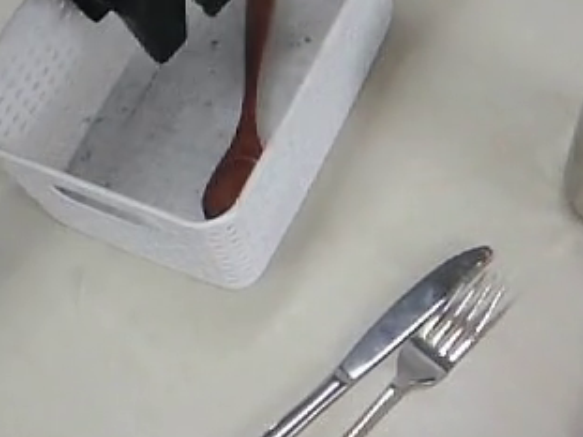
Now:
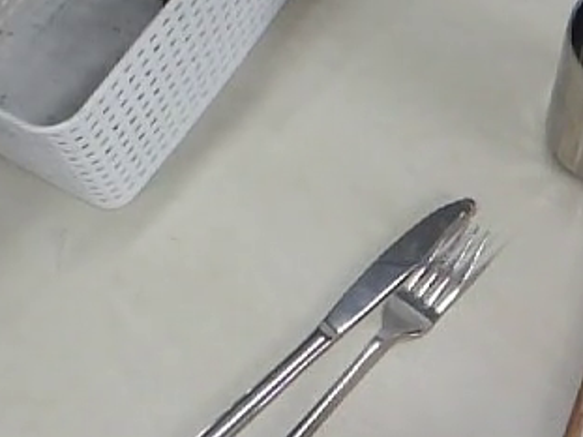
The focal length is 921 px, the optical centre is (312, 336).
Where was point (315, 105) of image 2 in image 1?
[334, 147]
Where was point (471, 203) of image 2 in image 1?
[488, 251]
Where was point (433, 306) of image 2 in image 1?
[447, 354]
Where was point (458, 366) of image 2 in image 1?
[471, 415]
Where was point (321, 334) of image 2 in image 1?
[336, 380]
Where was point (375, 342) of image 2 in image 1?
[390, 389]
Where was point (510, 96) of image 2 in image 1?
[529, 143]
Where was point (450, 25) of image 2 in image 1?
[470, 69]
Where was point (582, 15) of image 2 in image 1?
out of view
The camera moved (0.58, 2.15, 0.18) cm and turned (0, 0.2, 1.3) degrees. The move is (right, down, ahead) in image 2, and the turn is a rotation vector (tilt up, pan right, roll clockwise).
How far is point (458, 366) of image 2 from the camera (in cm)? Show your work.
Same point in image 1: (471, 415)
Lens distortion: small
Corrected for the turn = (471, 415) rotated by (0, -0.2, -1.3) degrees = (469, 411)
Shift in y = 411 - 366 = 45 px
Pixels from centre = 411 - 336 = 75 px
Depth = (focal length * move down - pixels from centre * move ahead) / shift = (921 * 2.15 - 75 * 0.18) / 45 = (1980.15 - 13.5) / 45 = 1966.65 / 45 = 43.7 cm
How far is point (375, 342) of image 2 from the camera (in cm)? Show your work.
Same point in image 1: (390, 389)
Lens distortion: small
Corrected for the turn = (390, 389) rotated by (0, -0.2, -1.3) degrees = (388, 387)
Shift in y = 387 - 342 = 45 px
Pixels from centre = 387 - 336 = 51 px
Depth = (focal length * move down - pixels from centre * move ahead) / shift = (921 * 2.15 - 51 * 0.18) / 45 = (1980.15 - 9.18) / 45 = 1970.97 / 45 = 43.8 cm
